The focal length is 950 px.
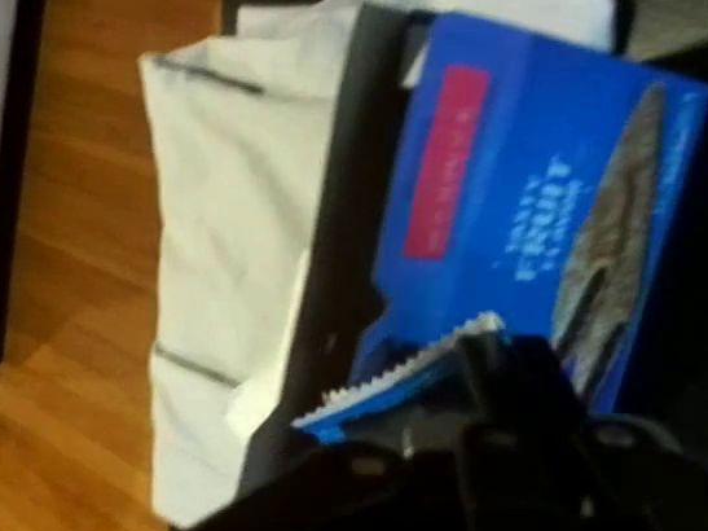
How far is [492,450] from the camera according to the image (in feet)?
0.413

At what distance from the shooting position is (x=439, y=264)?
0.263 m

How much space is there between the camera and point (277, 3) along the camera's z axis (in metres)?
0.491

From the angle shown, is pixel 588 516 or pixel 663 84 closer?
pixel 588 516

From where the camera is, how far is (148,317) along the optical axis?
1.574 meters

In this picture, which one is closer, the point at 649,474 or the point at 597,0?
the point at 649,474

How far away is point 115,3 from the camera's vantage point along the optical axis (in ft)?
5.223

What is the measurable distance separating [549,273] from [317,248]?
8.1 cm

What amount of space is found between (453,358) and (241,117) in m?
0.325

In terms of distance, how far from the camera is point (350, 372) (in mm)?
268

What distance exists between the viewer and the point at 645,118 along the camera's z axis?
32.3cm

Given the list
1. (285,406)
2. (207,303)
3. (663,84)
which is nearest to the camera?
(285,406)

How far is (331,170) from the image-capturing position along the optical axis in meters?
0.262

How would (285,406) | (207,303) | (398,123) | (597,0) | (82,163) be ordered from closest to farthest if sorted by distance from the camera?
(398,123)
(285,406)
(597,0)
(207,303)
(82,163)

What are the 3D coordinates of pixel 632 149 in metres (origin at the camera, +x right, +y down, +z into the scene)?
(0.093, -0.039, 0.322)

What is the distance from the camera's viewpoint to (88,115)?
5.388 feet

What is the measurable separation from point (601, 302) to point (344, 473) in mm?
241

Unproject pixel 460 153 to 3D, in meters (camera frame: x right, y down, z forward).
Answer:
(0.028, -0.030, 0.256)

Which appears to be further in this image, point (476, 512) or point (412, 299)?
point (412, 299)

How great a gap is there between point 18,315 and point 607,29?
1.604m

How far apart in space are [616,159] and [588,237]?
2.7 cm

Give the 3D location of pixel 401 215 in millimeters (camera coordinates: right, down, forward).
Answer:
(13, -13, 253)

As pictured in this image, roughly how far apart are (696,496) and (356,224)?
0.162 meters
